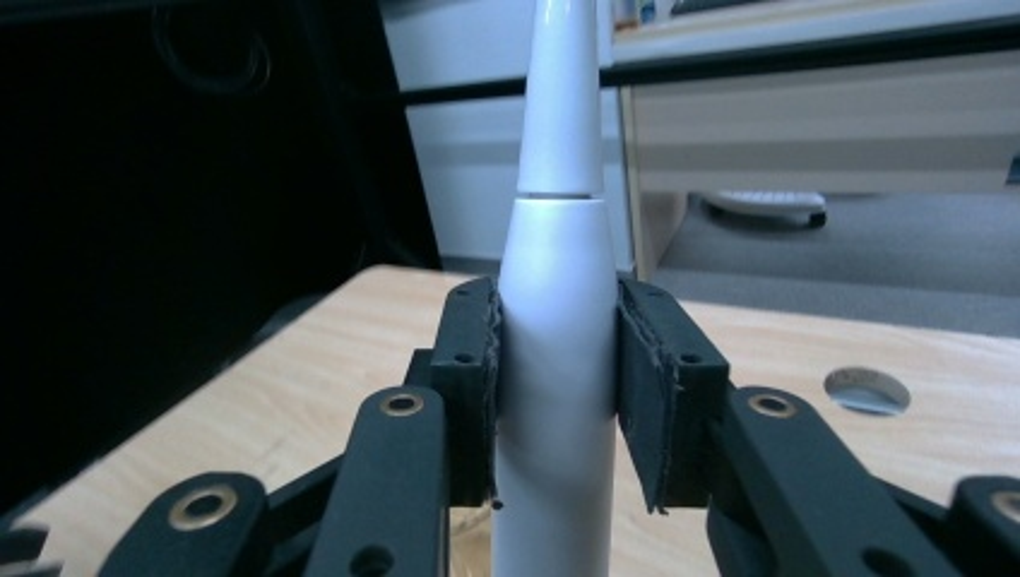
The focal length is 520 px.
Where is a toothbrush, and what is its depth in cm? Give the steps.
Position in the image: (554, 361)
Opposite edges: (498, 287), (616, 289)
Span in the image = sqrt((616 - 498)^2 + (289 - 287)^2) = 118 px
True span: about 2.3 cm
Distance from the camera = focal length * true span / span in the image = 520 * 2.3 / 118 = 10.1 cm
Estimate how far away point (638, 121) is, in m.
1.323
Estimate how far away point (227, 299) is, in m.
1.330
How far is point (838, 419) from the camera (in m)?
0.342
